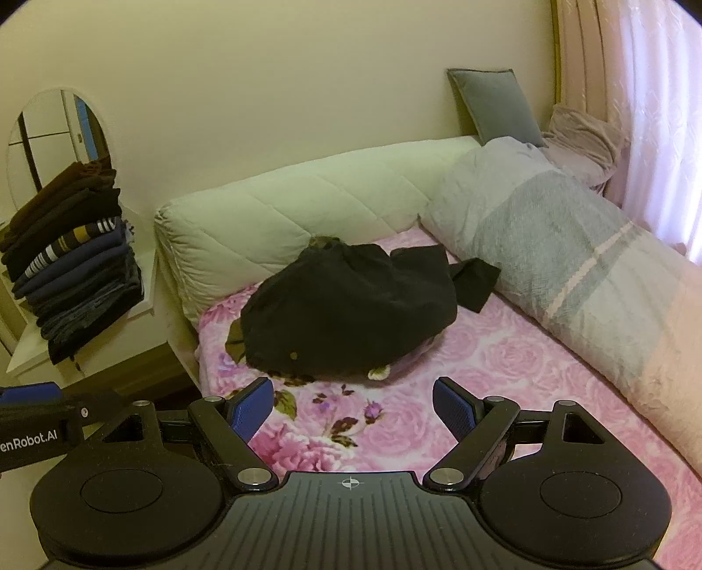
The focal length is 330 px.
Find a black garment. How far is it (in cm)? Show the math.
Pixel: (347, 309)
Edge pixels: (347, 245), (350, 373)
Span in pixels = √((350 − 347)² + (373 − 245)²) = 128 px
Real span ≈ 25.0 cm
Distance from the camera = focal length × real span ÷ span in pixels = 330 × 25.0 ÷ 128 = 64.5 cm
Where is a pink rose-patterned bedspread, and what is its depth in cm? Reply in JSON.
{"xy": [323, 426], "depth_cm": 57.1}
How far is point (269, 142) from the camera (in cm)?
94.4
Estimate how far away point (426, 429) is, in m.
0.545
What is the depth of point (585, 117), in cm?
116.4
